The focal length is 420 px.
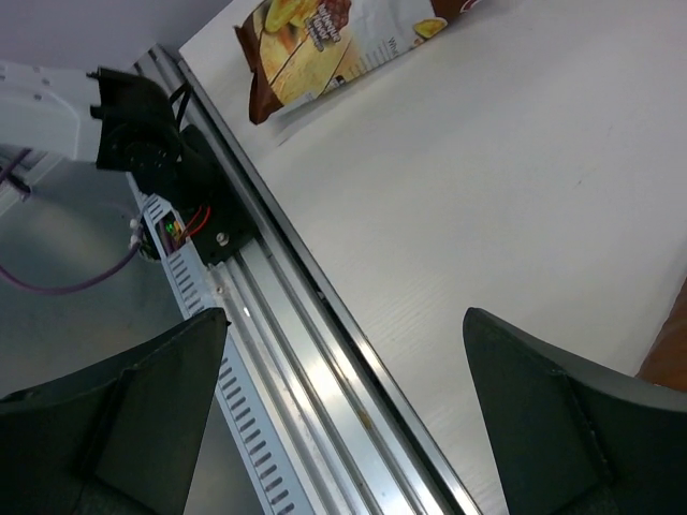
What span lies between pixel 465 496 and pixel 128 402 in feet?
0.922

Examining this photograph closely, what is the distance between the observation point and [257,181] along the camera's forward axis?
47.0 centimetres

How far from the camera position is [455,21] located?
17.04 inches

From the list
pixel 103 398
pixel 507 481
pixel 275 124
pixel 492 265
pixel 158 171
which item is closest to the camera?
pixel 103 398

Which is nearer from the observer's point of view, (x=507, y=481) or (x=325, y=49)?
(x=507, y=481)

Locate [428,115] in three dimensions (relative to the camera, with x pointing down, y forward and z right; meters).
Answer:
(-0.143, 0.408, 0.079)

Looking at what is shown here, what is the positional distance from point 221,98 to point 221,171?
4.85 inches

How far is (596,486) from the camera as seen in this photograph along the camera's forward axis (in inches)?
2.77

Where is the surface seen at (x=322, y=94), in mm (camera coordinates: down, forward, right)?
(-187, 470, -28)

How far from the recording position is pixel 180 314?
441 mm

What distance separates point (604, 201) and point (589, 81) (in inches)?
4.51

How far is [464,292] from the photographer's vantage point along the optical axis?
339mm

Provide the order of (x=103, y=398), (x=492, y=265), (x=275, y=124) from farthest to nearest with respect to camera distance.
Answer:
(x=275, y=124), (x=492, y=265), (x=103, y=398)

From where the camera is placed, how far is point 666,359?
239 mm

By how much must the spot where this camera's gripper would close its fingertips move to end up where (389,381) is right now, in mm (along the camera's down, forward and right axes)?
(77, 192, 35)

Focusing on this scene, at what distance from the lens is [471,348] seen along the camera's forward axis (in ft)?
0.459

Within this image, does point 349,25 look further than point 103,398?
Yes

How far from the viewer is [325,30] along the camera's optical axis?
1.312 feet

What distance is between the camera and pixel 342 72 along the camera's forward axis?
16.92 inches

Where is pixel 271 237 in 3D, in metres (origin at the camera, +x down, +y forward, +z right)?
(-0.025, 0.430, -0.078)

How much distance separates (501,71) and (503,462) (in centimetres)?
38.0

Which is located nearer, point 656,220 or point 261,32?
point 656,220

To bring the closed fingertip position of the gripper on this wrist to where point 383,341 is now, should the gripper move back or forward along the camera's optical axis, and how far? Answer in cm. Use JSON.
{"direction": "forward", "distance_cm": 20.1}

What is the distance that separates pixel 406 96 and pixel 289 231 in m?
0.182

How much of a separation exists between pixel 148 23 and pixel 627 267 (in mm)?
678

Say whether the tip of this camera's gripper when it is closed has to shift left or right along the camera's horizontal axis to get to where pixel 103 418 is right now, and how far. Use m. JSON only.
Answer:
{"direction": "left", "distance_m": 0.043}

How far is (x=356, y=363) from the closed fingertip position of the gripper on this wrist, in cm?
21.9
